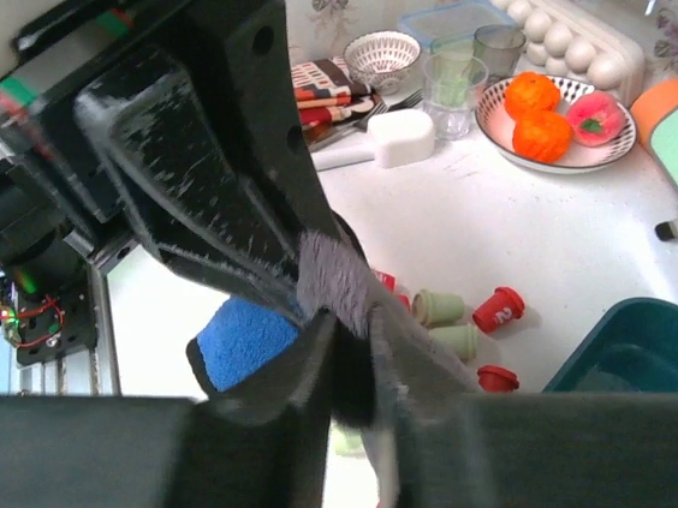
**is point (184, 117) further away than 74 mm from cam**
yep

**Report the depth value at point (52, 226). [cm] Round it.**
44 cm

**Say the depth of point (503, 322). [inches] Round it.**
18 in

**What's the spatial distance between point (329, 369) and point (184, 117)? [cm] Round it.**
7 cm

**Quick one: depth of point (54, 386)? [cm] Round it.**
44 cm

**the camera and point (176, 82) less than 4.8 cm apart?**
nope

